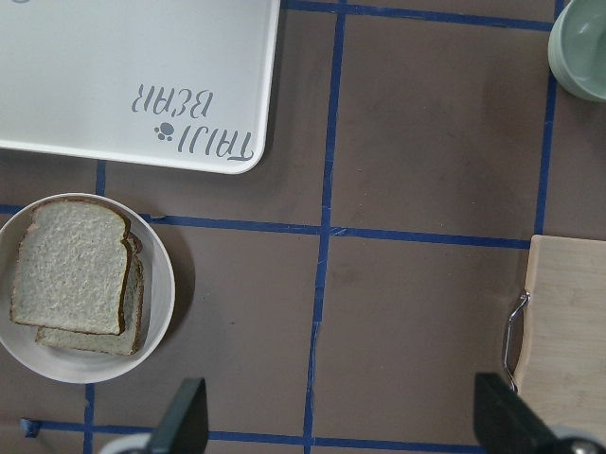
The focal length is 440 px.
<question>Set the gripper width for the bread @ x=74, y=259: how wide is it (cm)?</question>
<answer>10.4 cm.</answer>
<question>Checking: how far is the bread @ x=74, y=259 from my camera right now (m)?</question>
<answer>0.434 m.</answer>
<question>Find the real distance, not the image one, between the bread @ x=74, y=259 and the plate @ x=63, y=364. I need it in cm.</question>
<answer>12.3 cm.</answer>
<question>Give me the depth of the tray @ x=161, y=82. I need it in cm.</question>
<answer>46.5 cm.</answer>
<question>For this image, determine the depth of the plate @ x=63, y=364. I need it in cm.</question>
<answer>46.8 cm.</answer>
